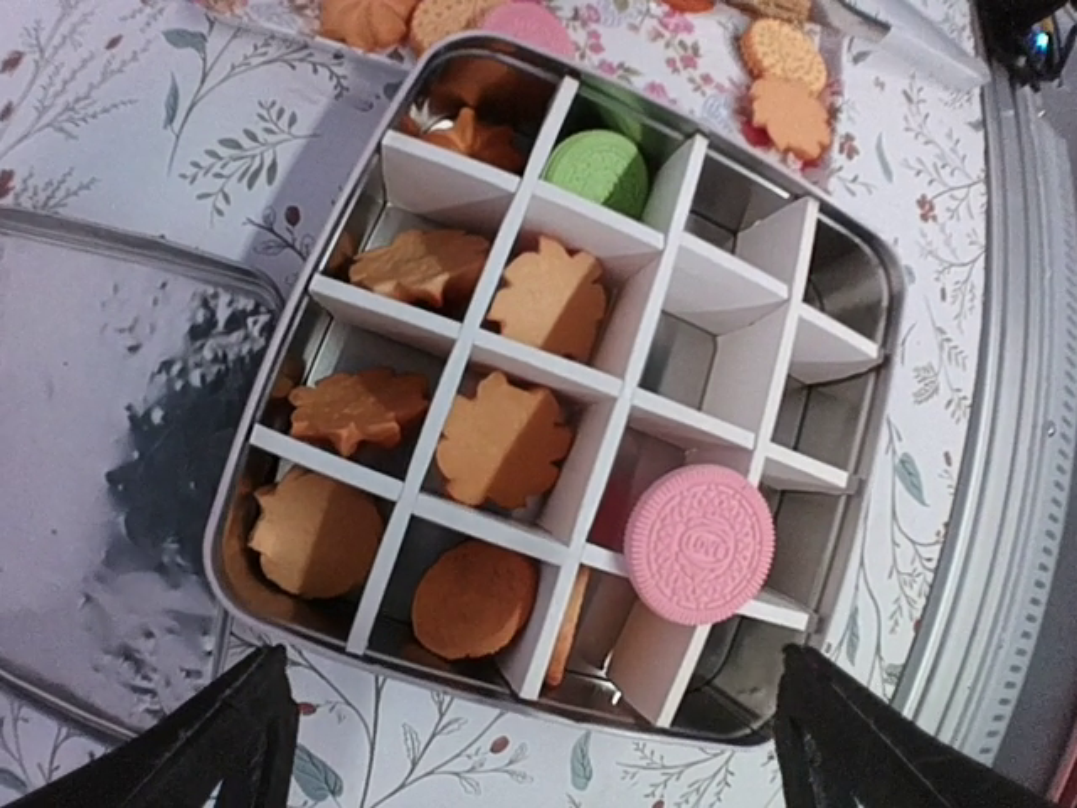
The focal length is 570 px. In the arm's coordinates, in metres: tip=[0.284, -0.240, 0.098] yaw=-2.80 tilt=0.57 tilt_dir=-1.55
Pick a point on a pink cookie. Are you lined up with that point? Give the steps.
Pink cookie: pixel (700, 526)
Where the gripper would land: (491, 600)
Error right in the picture ≈ 0.054 m
Error up in the picture ≈ 0.022 m
Picture right, in the arm's axes = (cos(yaw), sin(yaw)) = (cos(-2.80), sin(-2.80)) = (-0.942, -0.335)
Picture up, in the arm's axes = (-sin(yaw), cos(yaw)) = (0.335, -0.942)
Move = error right × picture right + error up × picture up = 0.054 × (-0.942, -0.335) + 0.022 × (0.335, -0.942) = (-0.043, -0.039) m
Target = tip + move = (0.284, -0.240) + (-0.043, -0.039) = (0.241, -0.279) m
Length of the move = √((-0.043)² + (-0.039)²) = 0.058 m
Lined up (within 0.02 m)? 0.058 ≥ 0.02, so no
